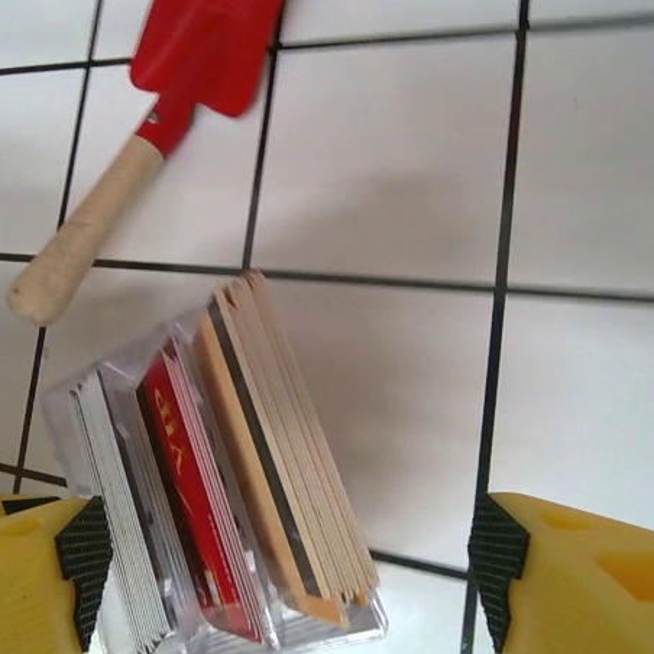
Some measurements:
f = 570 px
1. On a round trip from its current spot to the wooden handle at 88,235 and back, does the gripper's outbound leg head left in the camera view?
yes
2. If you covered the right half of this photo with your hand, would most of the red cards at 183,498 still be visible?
yes
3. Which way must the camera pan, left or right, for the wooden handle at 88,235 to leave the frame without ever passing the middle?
right
